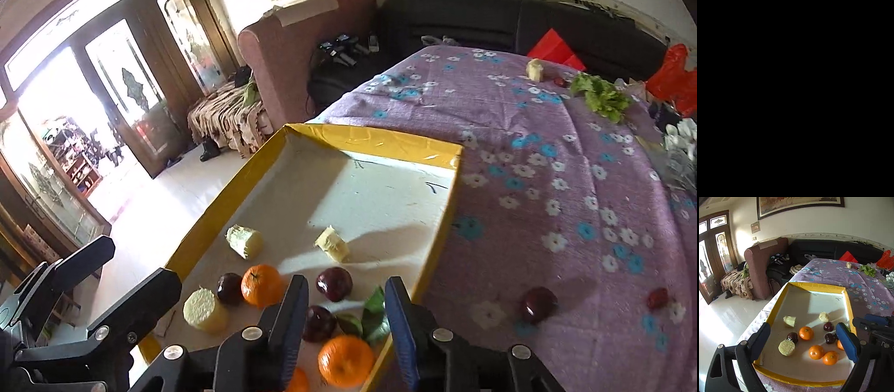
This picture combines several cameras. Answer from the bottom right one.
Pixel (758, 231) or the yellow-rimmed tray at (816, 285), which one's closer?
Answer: the yellow-rimmed tray at (816, 285)
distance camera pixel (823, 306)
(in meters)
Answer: about 0.307 m
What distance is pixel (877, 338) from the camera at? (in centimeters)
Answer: about 6.2 cm
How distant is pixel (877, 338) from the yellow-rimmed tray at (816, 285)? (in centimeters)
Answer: about 30.1 cm
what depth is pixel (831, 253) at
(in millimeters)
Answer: about 1354 mm
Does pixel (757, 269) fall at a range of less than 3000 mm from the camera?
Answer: yes
